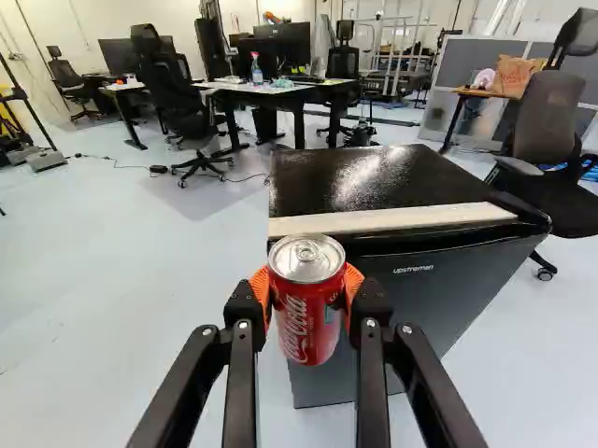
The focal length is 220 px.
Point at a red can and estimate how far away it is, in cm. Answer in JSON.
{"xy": [304, 321], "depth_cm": 16.0}
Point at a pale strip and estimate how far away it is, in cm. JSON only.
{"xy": [393, 219], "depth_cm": 37.7}
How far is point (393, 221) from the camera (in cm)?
37.3
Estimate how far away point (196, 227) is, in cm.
167.6
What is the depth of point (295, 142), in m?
2.293
